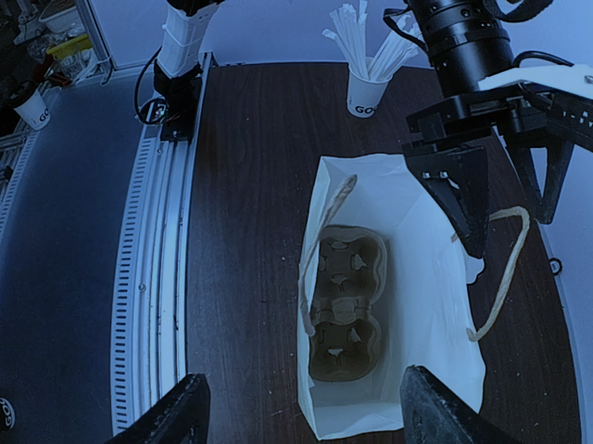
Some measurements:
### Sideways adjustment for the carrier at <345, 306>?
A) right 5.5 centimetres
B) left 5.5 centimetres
A

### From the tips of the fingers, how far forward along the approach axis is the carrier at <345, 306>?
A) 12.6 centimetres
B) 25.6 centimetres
B

